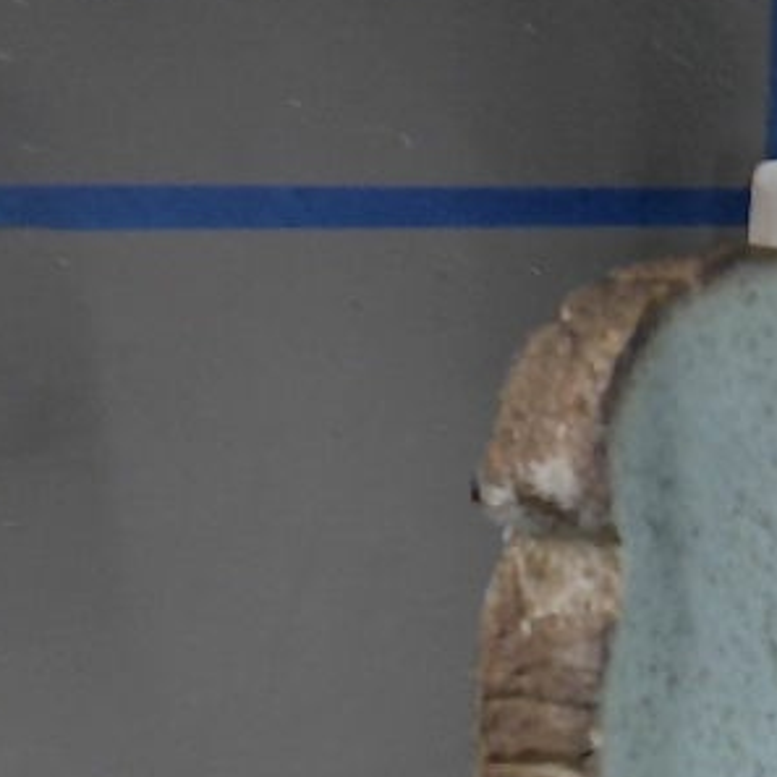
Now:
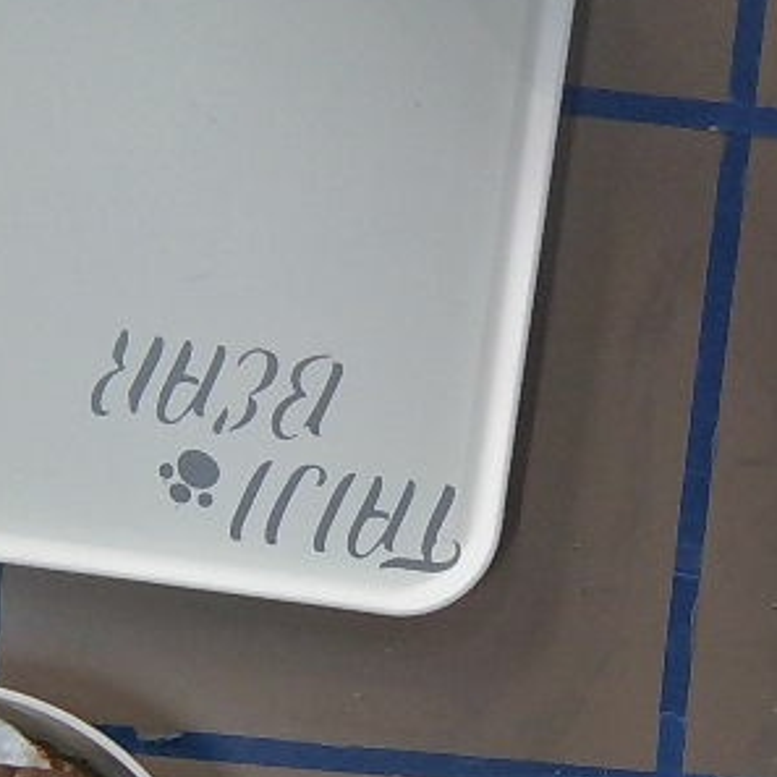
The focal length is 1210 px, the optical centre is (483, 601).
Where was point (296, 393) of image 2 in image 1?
out of view
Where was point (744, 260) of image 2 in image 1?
out of view
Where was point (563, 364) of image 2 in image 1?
out of view
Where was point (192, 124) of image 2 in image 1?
out of view
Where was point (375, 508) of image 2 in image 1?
out of view
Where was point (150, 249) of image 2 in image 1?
out of view
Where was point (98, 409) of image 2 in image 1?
out of view
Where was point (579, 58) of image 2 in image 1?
out of view
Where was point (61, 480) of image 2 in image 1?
out of view
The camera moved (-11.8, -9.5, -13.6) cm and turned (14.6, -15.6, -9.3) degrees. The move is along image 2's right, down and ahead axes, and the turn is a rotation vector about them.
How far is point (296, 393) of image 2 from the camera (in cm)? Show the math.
Match in image 1: out of view, so can't triangulate
Depth by eye ≈ 42.3 cm
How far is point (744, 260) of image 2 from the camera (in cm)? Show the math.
Match in image 1: out of view, so can't triangulate
Depth by eye ≈ 43.1 cm
